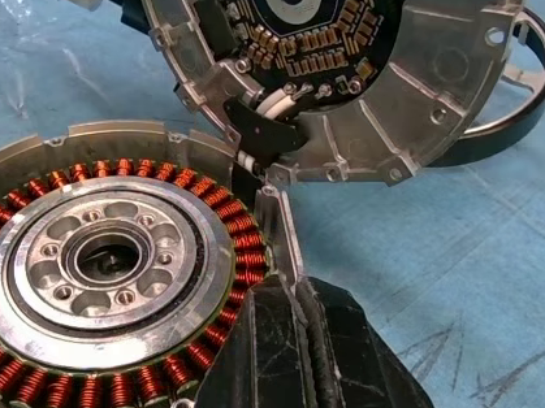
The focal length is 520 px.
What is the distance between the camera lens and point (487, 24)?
0.308 ft

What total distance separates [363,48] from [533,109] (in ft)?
0.390

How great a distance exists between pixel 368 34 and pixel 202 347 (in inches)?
2.93

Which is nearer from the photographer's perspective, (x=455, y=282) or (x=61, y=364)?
(x=61, y=364)

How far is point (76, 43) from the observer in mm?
252

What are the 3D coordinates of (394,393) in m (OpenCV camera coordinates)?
(0.016, 0.025, 0.067)

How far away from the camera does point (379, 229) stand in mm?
172

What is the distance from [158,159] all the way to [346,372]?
102 millimetres

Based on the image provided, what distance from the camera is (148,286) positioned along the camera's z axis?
0.390 feet

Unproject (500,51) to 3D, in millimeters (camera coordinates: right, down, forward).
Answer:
(39, -26, 94)

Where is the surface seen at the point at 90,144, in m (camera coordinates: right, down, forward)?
(-0.053, -0.017, 0.147)

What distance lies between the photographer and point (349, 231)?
0.171 metres

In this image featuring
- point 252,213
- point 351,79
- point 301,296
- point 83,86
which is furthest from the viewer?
point 83,86

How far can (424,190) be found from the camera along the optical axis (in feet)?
0.614

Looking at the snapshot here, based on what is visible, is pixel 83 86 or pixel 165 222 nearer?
pixel 165 222

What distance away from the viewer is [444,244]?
0.169 metres

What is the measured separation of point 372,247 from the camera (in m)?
0.166

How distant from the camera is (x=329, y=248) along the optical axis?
165mm

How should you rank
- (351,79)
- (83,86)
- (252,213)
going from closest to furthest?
(351,79) < (252,213) < (83,86)

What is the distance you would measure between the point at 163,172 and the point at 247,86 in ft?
0.114

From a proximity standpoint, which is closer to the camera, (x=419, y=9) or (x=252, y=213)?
(x=419, y=9)

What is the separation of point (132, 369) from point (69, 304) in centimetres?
2.1

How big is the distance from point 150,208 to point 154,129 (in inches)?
1.14
